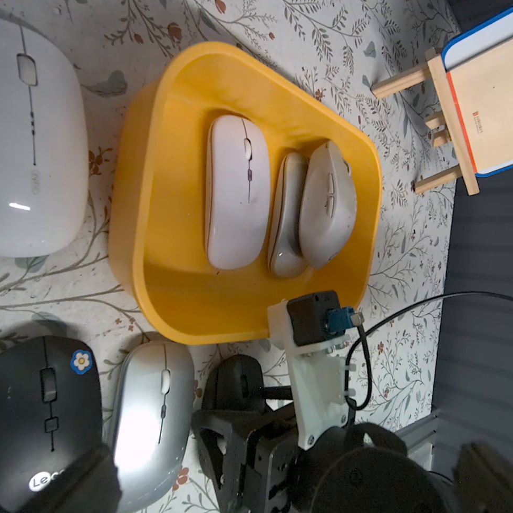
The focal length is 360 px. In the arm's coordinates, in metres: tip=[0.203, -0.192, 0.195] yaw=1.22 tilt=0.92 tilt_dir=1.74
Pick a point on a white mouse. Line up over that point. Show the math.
White mouse: pixel (19, 139)
Going straight down, the gripper lands at: (70, 342)
Error right in the image ≈ -0.023 m
Error up in the image ≈ 0.099 m
Image right, in the arm's axes = (cos(yaw), sin(yaw)) = (cos(1.22), sin(1.22)) = (0.344, 0.939)
Image up, in the arm's axes = (-sin(yaw), cos(yaw)) = (-0.939, 0.344)
Move = error right * image right + error up * image up = -0.023 * (0.344, 0.939) + 0.099 * (-0.939, 0.344) = (-0.101, 0.012) m
Target = tip + move = (0.203, -0.192) + (-0.101, 0.012) = (0.102, -0.180) m
Length of the move = sqrt((-0.101)^2 + 0.012^2) = 0.102 m
Already lined up (within 0.02 m)? 0.102 >= 0.02, so no
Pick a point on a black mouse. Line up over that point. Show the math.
Black mouse: pixel (40, 401)
Going straight down, the gripper lands at: (70, 342)
Error right in the image ≈ -0.018 m
Error up in the image ≈ -0.024 m
Image right, in the arm's axes = (cos(yaw), sin(yaw)) = (cos(1.22), sin(1.22)) = (0.344, 0.939)
Image up, in the arm's axes = (-sin(yaw), cos(yaw)) = (-0.939, 0.344)
Move = error right * image right + error up * image up = -0.018 * (0.344, 0.939) + (-0.024) * (-0.939, 0.344) = (0.016, -0.025) m
Target = tip + move = (0.203, -0.192) + (0.016, -0.025) = (0.219, -0.217) m
Length of the move = sqrt(0.016^2 + (-0.025)^2) = 0.030 m
Already lined up (within 0.02 m)? 0.030 >= 0.02, so no
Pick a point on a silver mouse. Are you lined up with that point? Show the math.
Silver mouse: pixel (153, 408)
Going straight down, the gripper lands at: (70, 342)
Error right in the image ≈ 0.045 m
Error up in the image ≈ -0.050 m
Image right, in the arm's axes = (cos(yaw), sin(yaw)) = (cos(1.22), sin(1.22)) = (0.344, 0.939)
Image up, in the arm's axes = (-sin(yaw), cos(yaw)) = (-0.939, 0.344)
Move = error right * image right + error up * image up = 0.045 * (0.344, 0.939) + (-0.050) * (-0.939, 0.344) = (0.062, 0.025) m
Target = tip + move = (0.203, -0.192) + (0.062, 0.025) = (0.265, -0.167) m
Length of the move = sqrt(0.062^2 + 0.025^2) = 0.067 m
Lined up (within 0.02 m)? 0.067 >= 0.02, so no
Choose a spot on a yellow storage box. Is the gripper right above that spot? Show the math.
Yellow storage box: pixel (160, 201)
Going straight down, the gripper lands at: (70, 342)
Error right in the image ≈ 0.063 m
Error up in the image ≈ 0.079 m
Image right, in the arm's axes = (cos(yaw), sin(yaw)) = (cos(1.22), sin(1.22)) = (0.344, 0.939)
Image up, in the arm's axes = (-sin(yaw), cos(yaw)) = (-0.939, 0.344)
Move = error right * image right + error up * image up = 0.063 * (0.344, 0.939) + 0.079 * (-0.939, 0.344) = (-0.053, 0.086) m
Target = tip + move = (0.203, -0.192) + (-0.053, 0.086) = (0.150, -0.106) m
Length of the move = sqrt((-0.053)^2 + 0.086^2) = 0.101 m
Lined up (within 0.02 m)? 0.101 >= 0.02, so no
